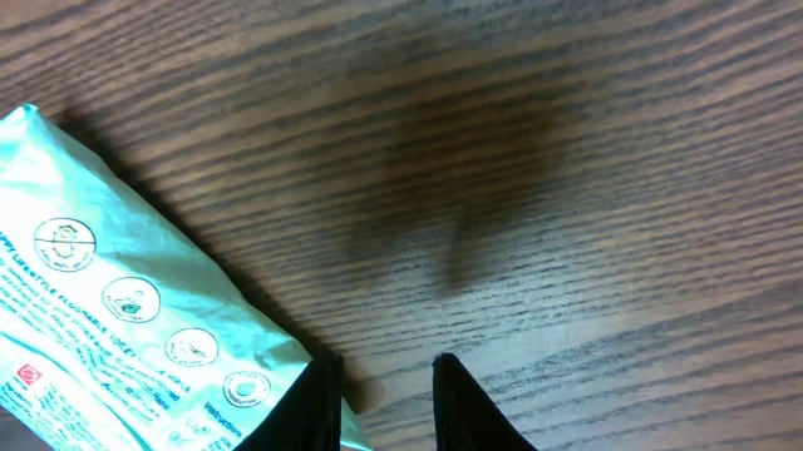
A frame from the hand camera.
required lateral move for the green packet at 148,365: left
